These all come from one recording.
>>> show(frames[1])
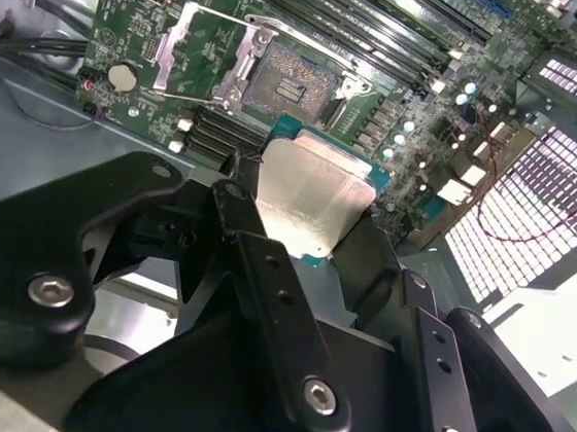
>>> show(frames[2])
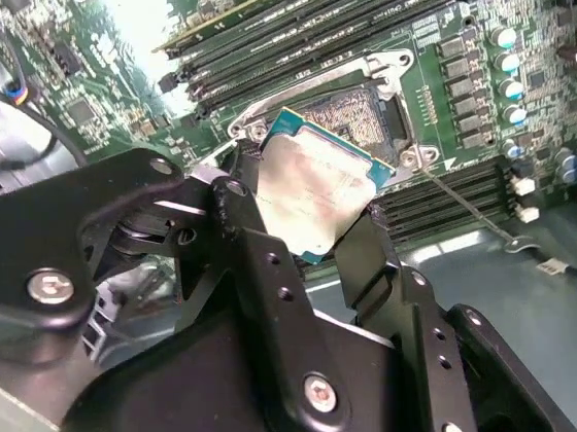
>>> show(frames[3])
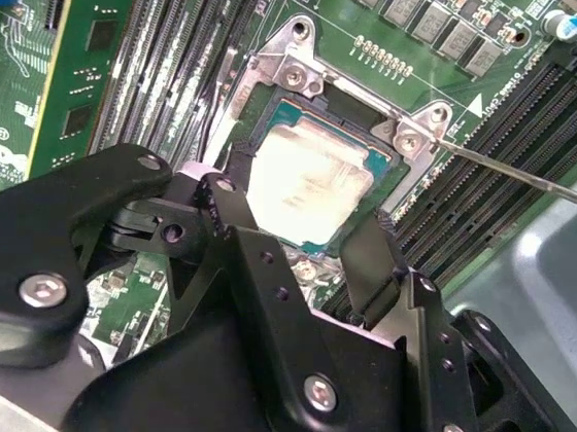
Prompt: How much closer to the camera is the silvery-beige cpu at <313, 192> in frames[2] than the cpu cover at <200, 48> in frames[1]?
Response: 5.7 in

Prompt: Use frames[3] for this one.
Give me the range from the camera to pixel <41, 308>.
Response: 2.2 in

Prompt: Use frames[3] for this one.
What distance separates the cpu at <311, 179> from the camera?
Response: 6.0 in

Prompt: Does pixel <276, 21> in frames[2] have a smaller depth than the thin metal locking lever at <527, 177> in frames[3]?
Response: nope

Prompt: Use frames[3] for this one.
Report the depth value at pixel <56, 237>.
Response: 2.7 in

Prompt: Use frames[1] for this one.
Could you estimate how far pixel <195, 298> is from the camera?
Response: 3.8 in

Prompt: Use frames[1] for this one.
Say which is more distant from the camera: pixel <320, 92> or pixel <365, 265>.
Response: pixel <320, 92>

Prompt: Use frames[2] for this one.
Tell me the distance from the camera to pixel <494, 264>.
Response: 9.4 in

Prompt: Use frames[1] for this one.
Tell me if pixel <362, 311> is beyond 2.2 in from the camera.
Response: yep

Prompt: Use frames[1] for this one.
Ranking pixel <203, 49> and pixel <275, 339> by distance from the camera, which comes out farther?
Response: pixel <203, 49>

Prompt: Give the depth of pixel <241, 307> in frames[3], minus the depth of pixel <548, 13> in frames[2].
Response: -4.5 in

